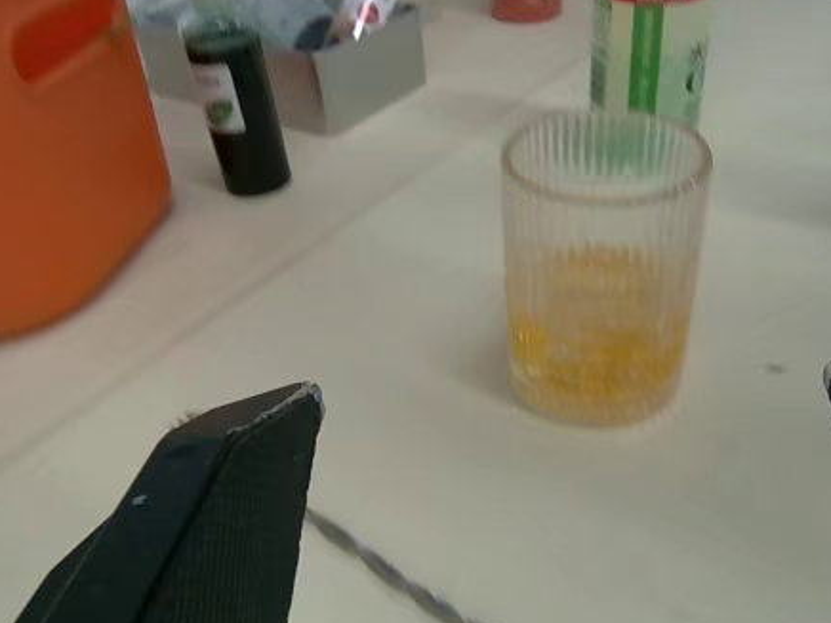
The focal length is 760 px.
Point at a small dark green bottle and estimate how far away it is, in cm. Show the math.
Position in the image: (225, 56)
Edges: (188, 60), (260, 39)
Size in pixels = √((260 - 188)² + (60 - 39)²) = 75 px
Actual size ≈ 3.6 cm
Distance from the camera = focal length × actual size / size in pixels = 760 × 3.6 / 75 = 36.5 cm
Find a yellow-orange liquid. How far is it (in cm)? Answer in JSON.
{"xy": [597, 319], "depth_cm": 24.4}
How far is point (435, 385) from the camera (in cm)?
29.7
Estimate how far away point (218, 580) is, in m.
0.068
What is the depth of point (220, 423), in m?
0.080
